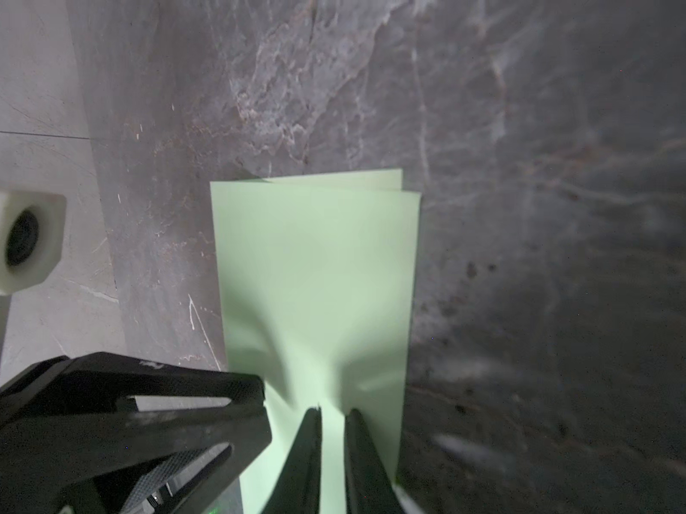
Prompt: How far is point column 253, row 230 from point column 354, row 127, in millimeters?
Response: Just about 64 millimeters.

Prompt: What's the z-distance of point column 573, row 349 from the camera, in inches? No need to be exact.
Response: 2 inches.

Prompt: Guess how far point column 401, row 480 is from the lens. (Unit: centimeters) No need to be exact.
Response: Looks like 9 centimeters.

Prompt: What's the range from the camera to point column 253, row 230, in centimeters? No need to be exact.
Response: It's roughly 12 centimeters from the lens.

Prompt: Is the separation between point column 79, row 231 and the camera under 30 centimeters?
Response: nope

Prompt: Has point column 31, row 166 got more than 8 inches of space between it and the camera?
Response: yep

